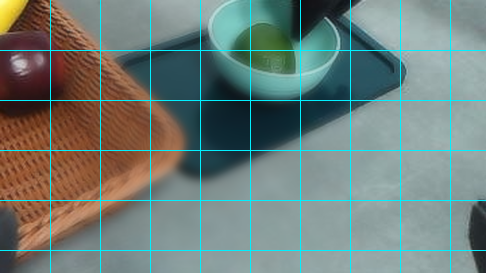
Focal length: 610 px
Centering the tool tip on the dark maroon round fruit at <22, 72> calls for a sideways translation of 17.4 centimetres to the left.
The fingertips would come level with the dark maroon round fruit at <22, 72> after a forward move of 33.9 centimetres.
